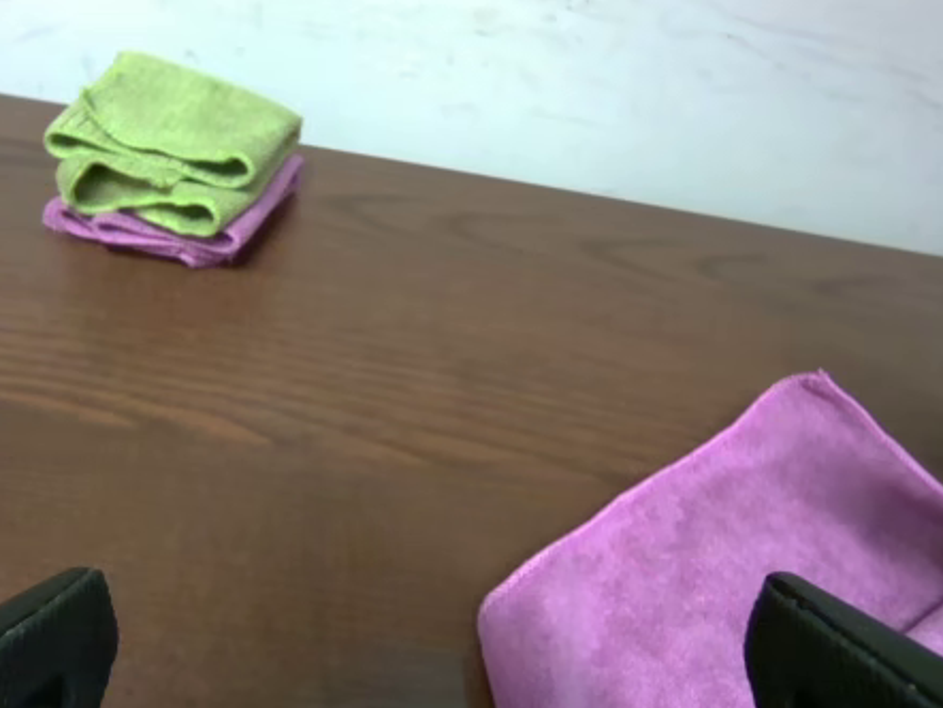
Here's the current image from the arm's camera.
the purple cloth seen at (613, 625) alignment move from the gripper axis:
right by 8cm, down by 14cm
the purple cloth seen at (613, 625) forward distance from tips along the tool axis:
13cm
